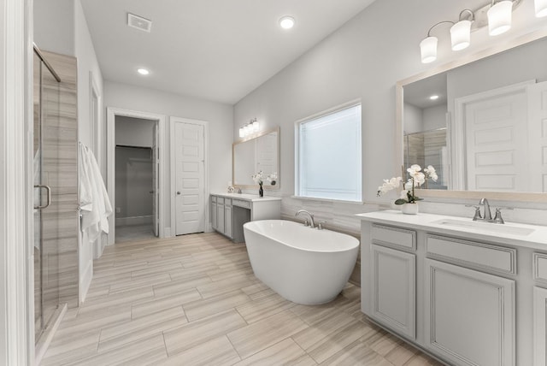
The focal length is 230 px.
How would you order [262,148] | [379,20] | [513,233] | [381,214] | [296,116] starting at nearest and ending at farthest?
[513,233] < [381,214] < [379,20] < [296,116] < [262,148]

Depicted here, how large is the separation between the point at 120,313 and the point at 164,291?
0.43 metres

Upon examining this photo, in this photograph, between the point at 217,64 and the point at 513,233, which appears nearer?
the point at 513,233

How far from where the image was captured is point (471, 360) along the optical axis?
1.22 m

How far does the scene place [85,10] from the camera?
2367 mm

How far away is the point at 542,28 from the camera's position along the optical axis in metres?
1.37

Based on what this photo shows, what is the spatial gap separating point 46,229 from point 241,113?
12.1ft

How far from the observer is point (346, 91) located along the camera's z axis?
2.55 m

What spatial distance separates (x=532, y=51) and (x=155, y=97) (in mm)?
4862

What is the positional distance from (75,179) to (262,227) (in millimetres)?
2006

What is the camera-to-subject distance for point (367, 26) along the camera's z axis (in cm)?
231

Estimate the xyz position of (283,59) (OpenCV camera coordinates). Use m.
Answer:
(0.14, -1.76, 3.28)

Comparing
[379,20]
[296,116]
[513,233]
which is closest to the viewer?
[513,233]

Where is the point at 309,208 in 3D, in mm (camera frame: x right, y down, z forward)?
(480, 333, 3041)

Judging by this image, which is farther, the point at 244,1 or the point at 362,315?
the point at 244,1

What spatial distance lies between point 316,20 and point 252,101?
210 cm

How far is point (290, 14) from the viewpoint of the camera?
2400 millimetres

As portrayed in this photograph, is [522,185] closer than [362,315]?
Yes

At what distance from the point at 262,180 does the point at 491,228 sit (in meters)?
3.03

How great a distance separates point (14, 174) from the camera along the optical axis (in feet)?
2.21

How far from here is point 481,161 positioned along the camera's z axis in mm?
1581

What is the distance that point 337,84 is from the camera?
8.73 feet

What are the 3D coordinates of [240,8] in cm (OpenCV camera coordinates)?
(-33, -177, 234)
